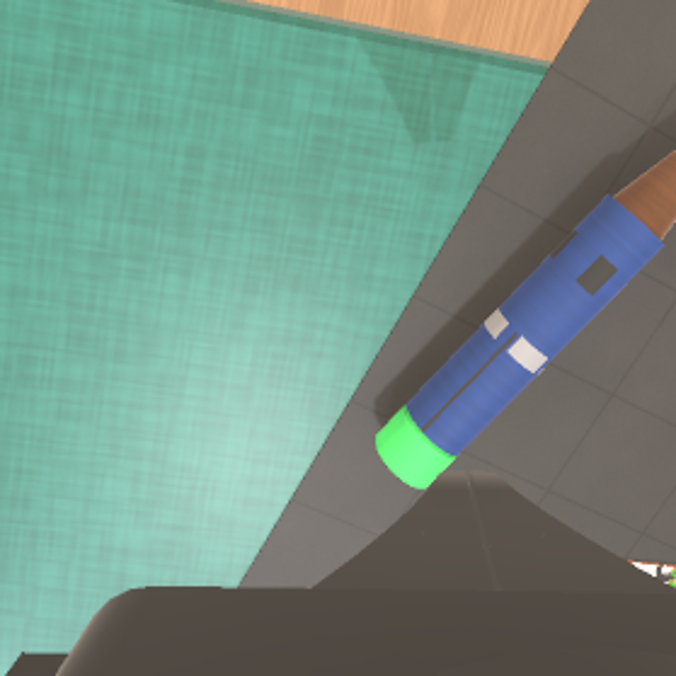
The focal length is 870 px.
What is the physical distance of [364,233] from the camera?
0.214 meters

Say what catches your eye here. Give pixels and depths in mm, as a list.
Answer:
- marker (551,308): 206 mm

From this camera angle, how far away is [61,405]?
0.750 ft

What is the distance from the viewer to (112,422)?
231mm

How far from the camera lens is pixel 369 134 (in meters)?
0.204

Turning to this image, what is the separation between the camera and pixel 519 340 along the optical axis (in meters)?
0.209

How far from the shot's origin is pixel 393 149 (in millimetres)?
206

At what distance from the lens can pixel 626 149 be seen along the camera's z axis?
0.684 ft

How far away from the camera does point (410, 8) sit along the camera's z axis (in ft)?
3.394
